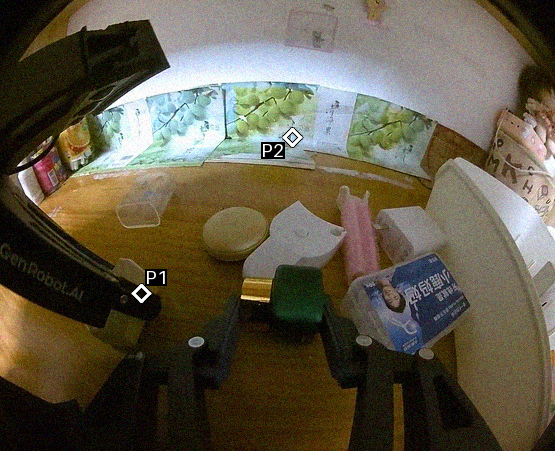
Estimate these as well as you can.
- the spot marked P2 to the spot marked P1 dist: 326 mm
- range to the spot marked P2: 329 mm
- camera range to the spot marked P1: 97 mm
